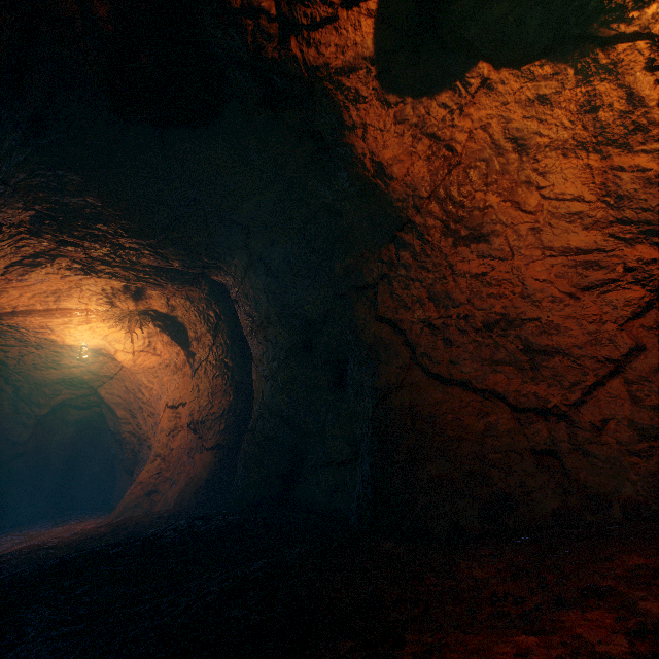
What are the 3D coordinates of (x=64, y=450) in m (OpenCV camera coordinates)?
(-8.88, 4.05, 11.03)

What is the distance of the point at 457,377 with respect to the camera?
3660mm

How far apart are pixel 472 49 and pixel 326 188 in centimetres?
224

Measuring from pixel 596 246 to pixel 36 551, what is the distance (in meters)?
7.52

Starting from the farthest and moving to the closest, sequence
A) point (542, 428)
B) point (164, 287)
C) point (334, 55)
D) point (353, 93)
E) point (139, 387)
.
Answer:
point (139, 387), point (164, 287), point (353, 93), point (334, 55), point (542, 428)

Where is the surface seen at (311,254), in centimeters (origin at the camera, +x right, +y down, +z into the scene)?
(-31, -127, 562)

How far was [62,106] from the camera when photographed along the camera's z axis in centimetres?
362

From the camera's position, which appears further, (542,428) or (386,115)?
(386,115)

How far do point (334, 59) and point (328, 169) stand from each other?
1312 millimetres

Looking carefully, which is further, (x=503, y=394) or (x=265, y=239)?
(x=265, y=239)

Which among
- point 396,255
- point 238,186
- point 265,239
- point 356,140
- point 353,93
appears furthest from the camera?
point 265,239

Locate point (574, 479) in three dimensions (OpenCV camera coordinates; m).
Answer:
(1.98, 1.21, 2.67)

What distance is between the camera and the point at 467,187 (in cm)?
376

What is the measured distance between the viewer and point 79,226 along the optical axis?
16.9ft

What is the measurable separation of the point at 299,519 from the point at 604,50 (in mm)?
5729

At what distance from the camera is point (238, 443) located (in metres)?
6.49

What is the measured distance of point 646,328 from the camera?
306 cm

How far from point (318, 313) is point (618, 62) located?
4.41m

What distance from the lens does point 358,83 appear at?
11.7 feet

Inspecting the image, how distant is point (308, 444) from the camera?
527cm

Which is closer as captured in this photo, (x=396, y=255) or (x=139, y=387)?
(x=396, y=255)

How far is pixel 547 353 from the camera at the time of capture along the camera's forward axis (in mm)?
3393

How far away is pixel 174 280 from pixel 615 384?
7.13 metres
